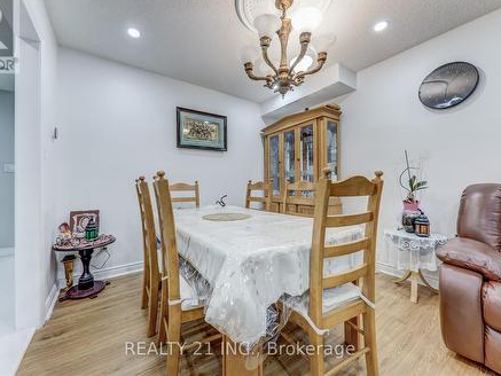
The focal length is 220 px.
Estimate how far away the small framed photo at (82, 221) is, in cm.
233.8
